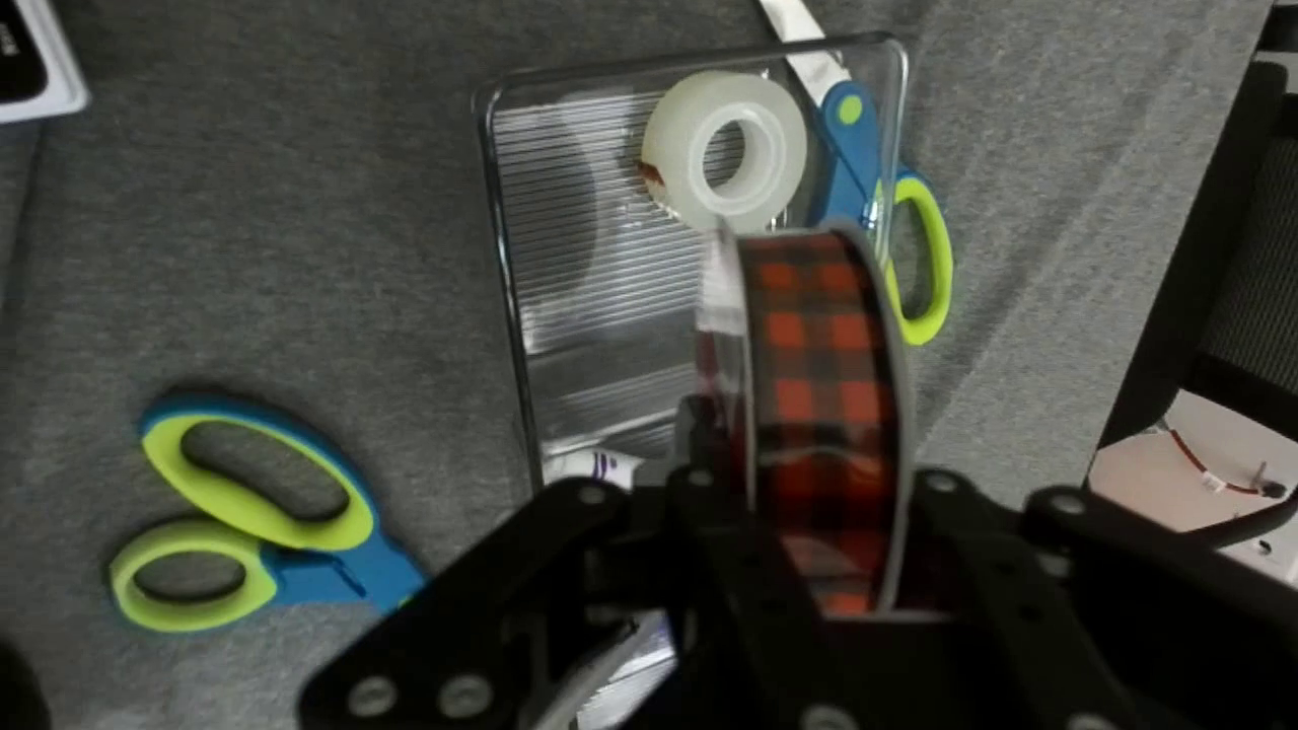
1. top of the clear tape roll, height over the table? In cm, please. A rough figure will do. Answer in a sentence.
Its top is 2cm up.
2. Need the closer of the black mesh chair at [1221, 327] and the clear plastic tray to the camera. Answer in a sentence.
The closer one is the clear plastic tray.
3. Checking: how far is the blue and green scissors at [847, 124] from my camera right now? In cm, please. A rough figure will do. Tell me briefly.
Maybe 28cm.
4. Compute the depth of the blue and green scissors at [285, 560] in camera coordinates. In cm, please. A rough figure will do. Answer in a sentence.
The camera is 26cm from the blue and green scissors at [285, 560].
